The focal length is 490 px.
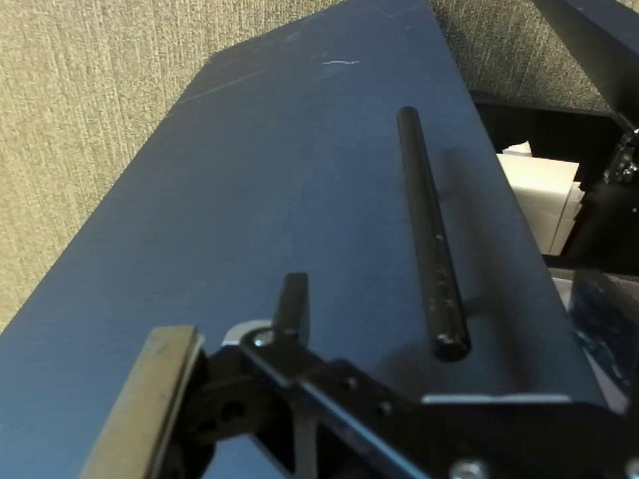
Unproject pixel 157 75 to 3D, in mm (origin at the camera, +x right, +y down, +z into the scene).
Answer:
(-281, -286, 876)

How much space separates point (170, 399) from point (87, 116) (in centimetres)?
96.7

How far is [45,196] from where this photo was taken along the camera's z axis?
3.494 feet

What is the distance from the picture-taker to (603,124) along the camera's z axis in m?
0.679

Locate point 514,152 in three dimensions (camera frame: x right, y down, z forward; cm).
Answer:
(28.9, -13.0, 70.4)

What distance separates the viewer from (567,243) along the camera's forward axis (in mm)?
814

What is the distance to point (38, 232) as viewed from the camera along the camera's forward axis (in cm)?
112.8

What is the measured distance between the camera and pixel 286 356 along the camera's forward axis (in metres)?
0.109

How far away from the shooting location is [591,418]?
0.087m

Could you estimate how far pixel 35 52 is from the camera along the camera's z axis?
2.863 ft

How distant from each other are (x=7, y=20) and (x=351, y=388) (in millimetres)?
993

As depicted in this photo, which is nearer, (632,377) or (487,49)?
(632,377)

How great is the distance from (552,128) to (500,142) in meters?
0.075

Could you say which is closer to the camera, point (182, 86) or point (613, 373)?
point (613, 373)

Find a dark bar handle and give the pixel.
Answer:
[432,245]

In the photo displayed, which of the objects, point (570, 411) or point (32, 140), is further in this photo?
point (32, 140)

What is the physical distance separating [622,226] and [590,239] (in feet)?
0.261

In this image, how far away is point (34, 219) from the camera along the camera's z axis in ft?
3.630
